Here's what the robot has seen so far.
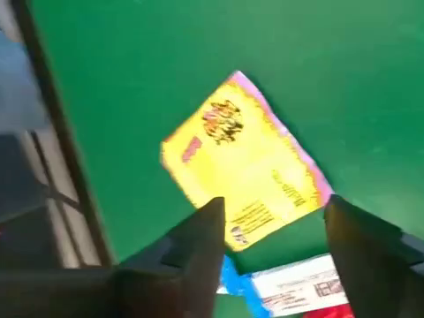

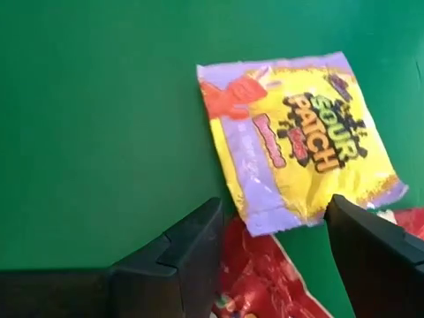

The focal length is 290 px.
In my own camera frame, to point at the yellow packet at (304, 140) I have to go up.
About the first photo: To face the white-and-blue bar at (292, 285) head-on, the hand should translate 0.013 metres right and 0.068 metres down.
